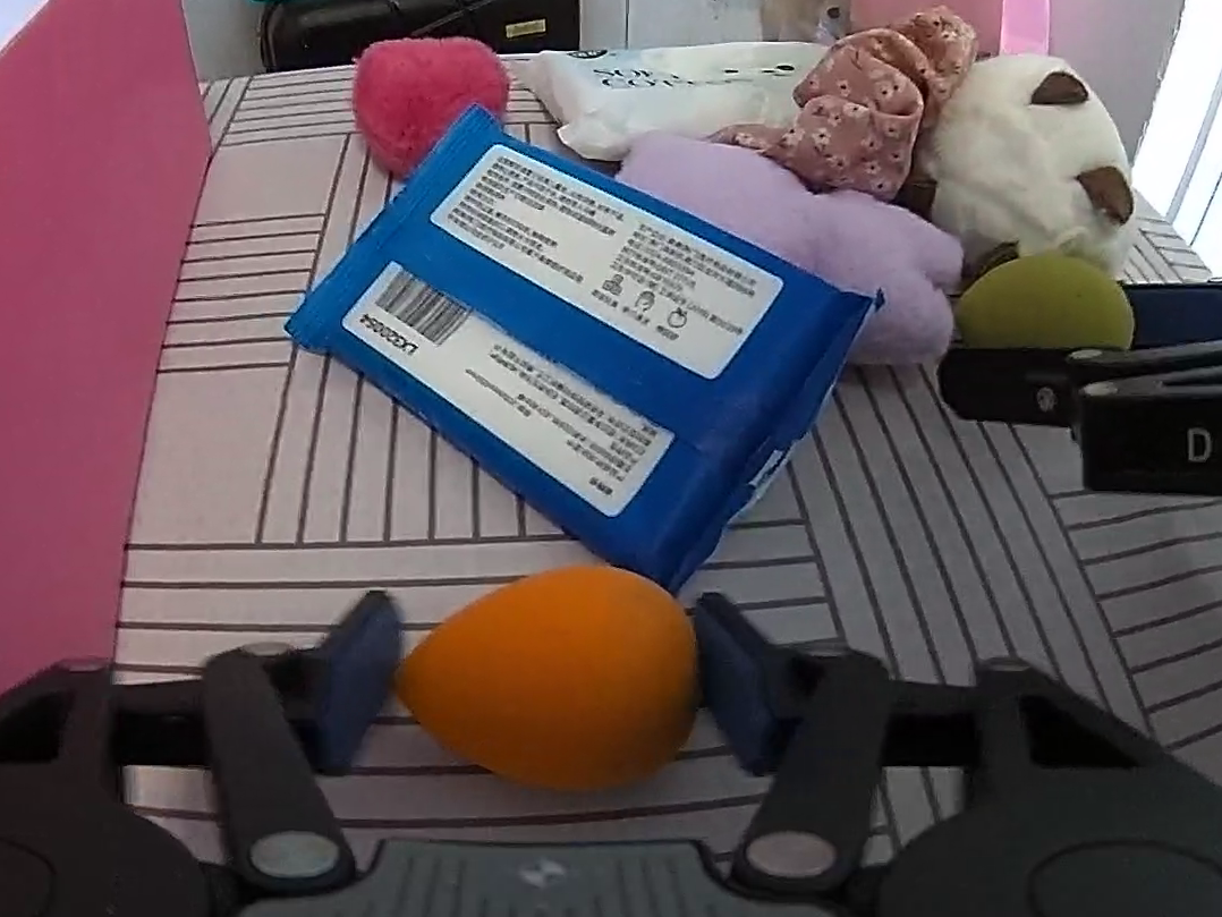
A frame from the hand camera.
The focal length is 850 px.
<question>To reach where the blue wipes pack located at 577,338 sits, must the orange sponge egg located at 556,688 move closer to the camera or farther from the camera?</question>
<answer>Farther</answer>
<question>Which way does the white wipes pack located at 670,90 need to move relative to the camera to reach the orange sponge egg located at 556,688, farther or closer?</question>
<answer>Closer</answer>
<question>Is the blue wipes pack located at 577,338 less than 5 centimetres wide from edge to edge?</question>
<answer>No</answer>
